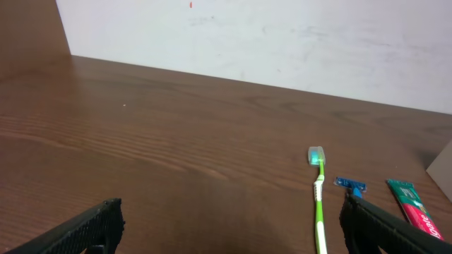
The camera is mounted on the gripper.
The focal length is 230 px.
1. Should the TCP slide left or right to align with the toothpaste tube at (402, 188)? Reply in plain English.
Hmm, right.
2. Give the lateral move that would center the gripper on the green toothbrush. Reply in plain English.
5.5 inches to the right, approximately.
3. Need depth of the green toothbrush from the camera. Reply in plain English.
It's 14.2 inches away.
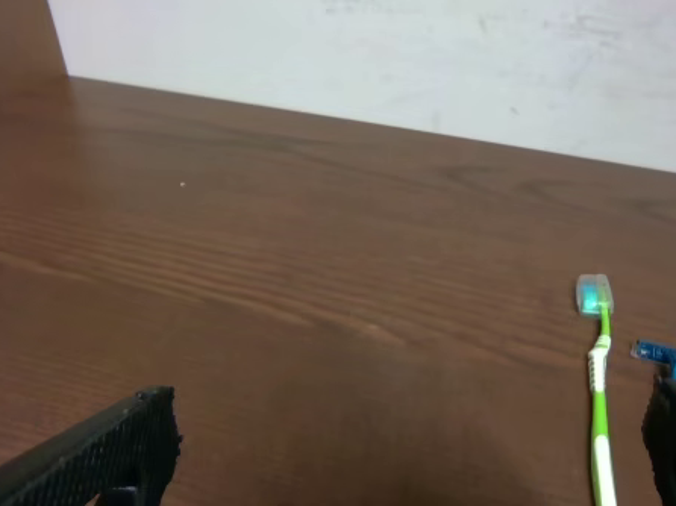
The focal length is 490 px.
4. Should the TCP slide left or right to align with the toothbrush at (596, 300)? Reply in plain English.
Hmm, right.
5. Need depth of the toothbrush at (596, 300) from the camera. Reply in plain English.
It's 14.0 inches away.
